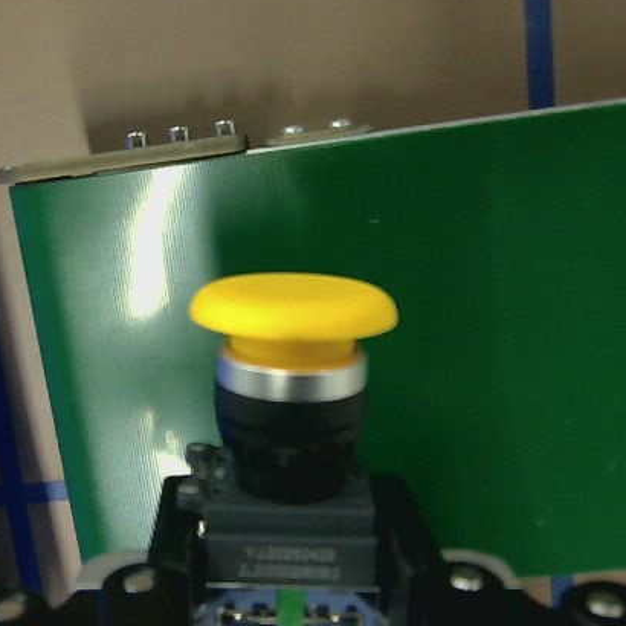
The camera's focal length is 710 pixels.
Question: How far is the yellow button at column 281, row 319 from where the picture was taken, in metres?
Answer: In this image, the depth of the yellow button at column 281, row 319 is roughly 0.135 m.

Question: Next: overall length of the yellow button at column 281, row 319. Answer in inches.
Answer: The actual length of the yellow button at column 281, row 319 is close to 1.6 in.

